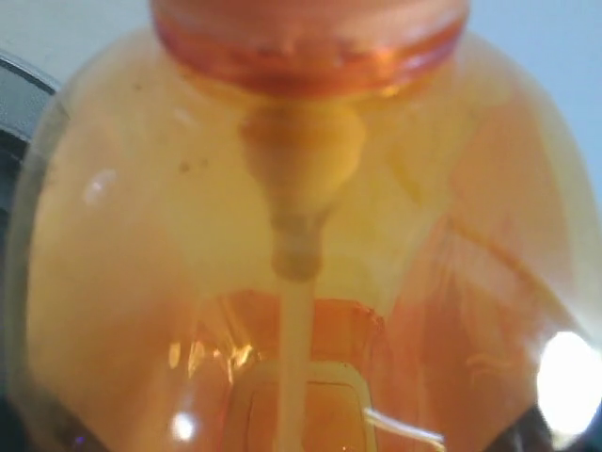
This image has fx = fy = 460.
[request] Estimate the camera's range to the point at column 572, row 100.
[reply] The depth is 39.4 cm.
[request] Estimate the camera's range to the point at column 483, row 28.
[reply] The depth is 37.1 cm.
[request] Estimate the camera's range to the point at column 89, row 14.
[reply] The depth is 36.1 cm.
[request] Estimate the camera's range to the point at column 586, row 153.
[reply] The depth is 42.3 cm.
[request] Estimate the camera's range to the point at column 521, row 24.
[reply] The depth is 36.1 cm.
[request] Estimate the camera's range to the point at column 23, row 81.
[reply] The depth is 21.0 cm.
